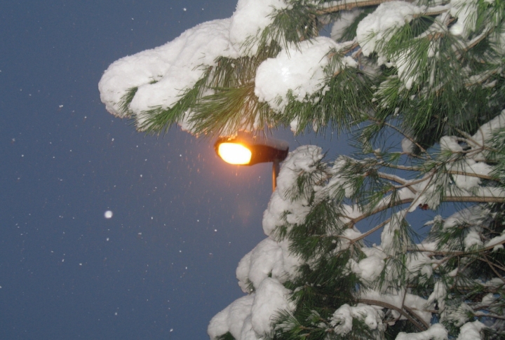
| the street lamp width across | 0.24 m |
